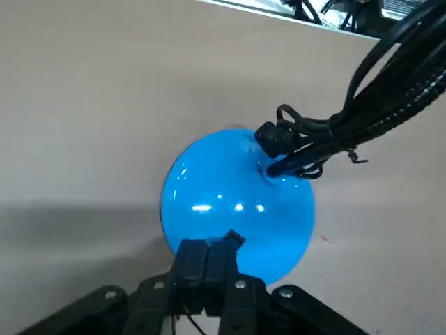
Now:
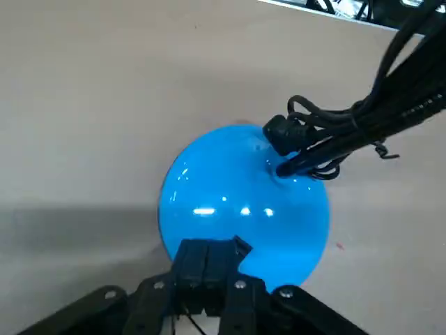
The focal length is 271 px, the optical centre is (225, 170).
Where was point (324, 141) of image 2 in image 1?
[307, 146]
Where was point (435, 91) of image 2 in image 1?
[391, 110]
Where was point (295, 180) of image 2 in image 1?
[283, 179]
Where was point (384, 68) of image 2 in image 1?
[352, 91]
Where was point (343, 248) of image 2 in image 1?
[327, 241]
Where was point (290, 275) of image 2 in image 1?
[279, 264]
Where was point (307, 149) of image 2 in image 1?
[294, 152]
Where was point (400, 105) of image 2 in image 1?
[366, 120]
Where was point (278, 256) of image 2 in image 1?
[268, 248]
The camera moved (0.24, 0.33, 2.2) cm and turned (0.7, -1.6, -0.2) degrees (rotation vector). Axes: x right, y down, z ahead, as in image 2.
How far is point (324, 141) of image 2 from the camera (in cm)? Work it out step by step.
Match in image 1: (307, 146)
Lens distortion: small
Without the rotation = (307, 146) rotated by (-0.7, 1.6, 0.2) degrees = (315, 149)
Shift in x = 315 - 324 = -9 px, too small to triangulate
Estimated depth: about 15.4 cm
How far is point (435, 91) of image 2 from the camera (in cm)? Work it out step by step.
Match in image 1: (391, 110)
Lens distortion: small
Without the rotation = (391, 110) rotated by (-0.7, 1.6, 0.2) degrees = (401, 113)
Shift in x = 401 - 435 = -34 px
Pixels from centre = 401 - 225 = 176 px
Depth = (focal length * move right - pixels from centre * move ahead) / shift = (271 * 0.24 - 176 * 2.2) / (-34) = (65.04 - 387.2) / (-34) = -322.16 / (-34) = 9.5 cm
